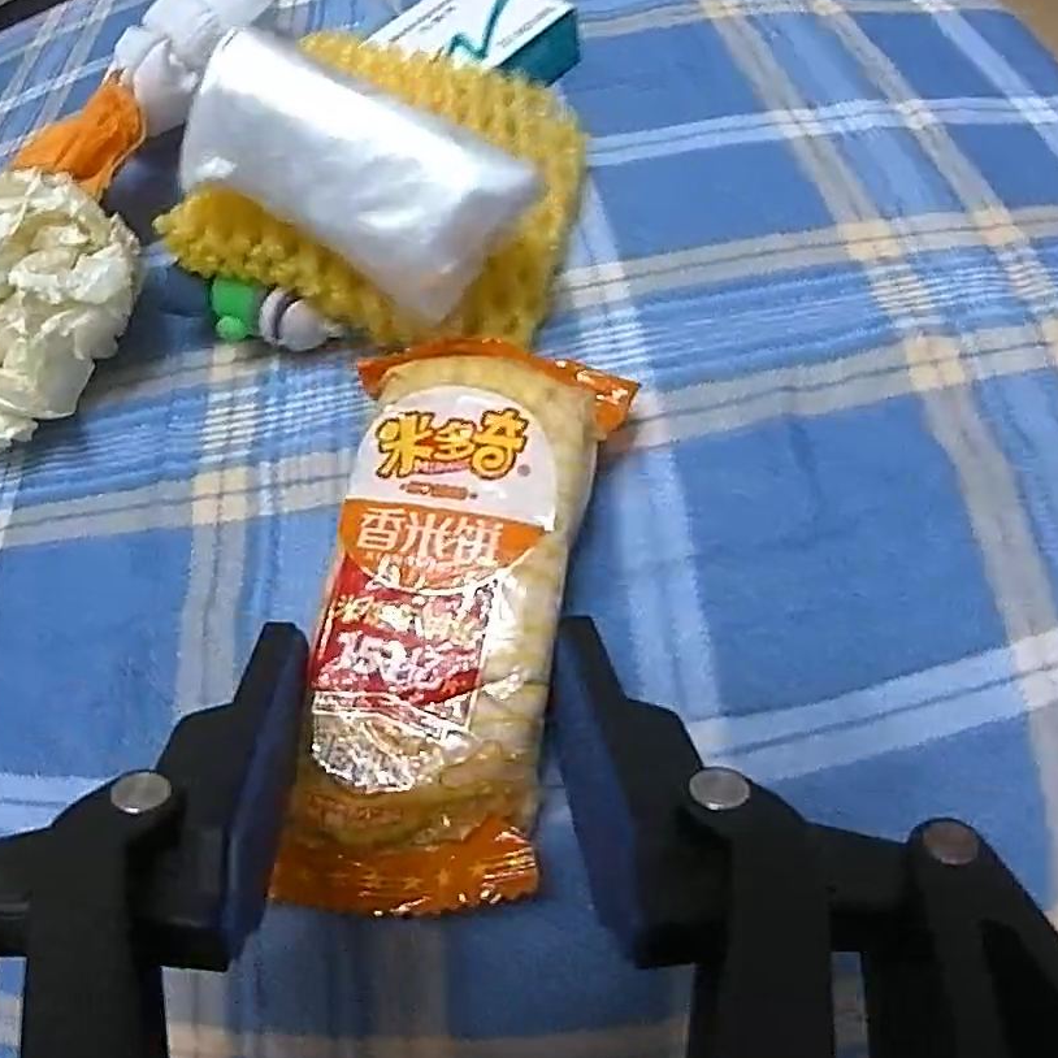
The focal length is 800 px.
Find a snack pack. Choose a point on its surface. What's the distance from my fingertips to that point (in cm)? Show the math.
Where the fingertips would meet: at (429, 661), depth ≈ 12.9 cm
Snack pack: at (473, 467), depth ≈ 12.5 cm
Ahead = object depth - fingertip depth = 12.5 - 12.9 = -0.4 cm
Right of the fingertips ≈ 0.7 cm
Down from the fingertips ≈ -3.2 cm
Straight-line distance = √(ahead² + right² + down²) = √((-0.4)² + 0.7² + (-3.2)²) = 3.3 cm
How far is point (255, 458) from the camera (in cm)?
16.9
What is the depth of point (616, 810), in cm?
7.8
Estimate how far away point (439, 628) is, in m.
0.11
